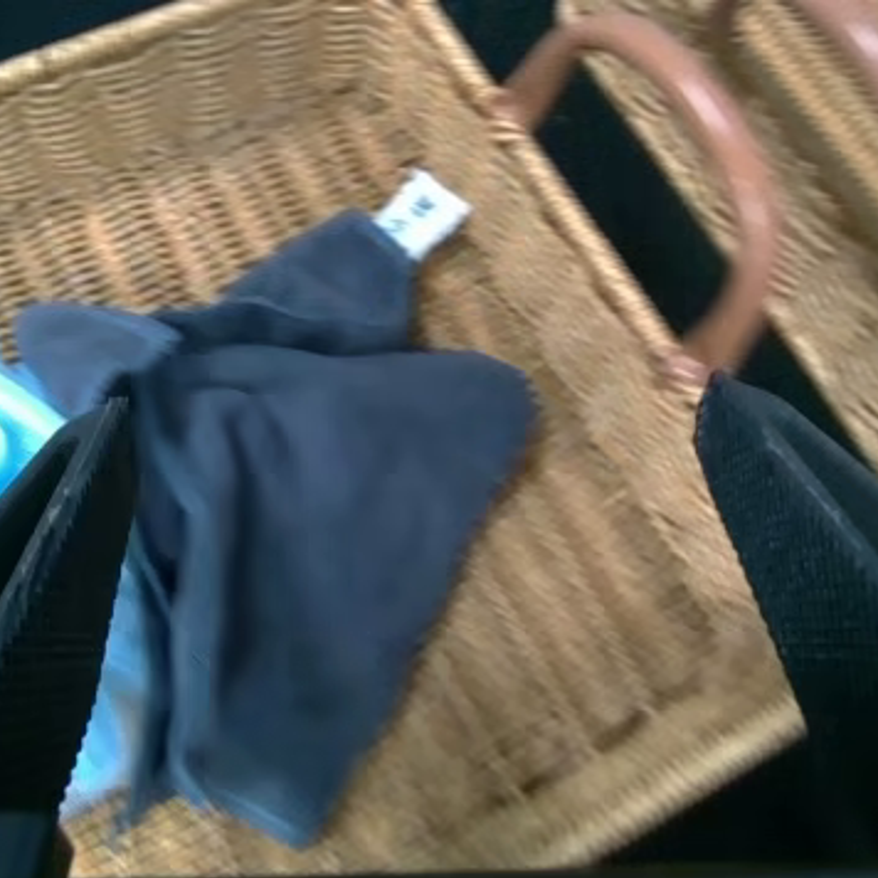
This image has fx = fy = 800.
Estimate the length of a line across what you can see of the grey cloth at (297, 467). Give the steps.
Real size ≈ 16.9 cm
Edges: (252, 271), (364, 751)
Size in pixels = sqrt((364 - 252)^2 + (751 - 271)^2) = 493 px
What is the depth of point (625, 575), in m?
0.284
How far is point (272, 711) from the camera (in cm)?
24.1
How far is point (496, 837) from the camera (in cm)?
23.7
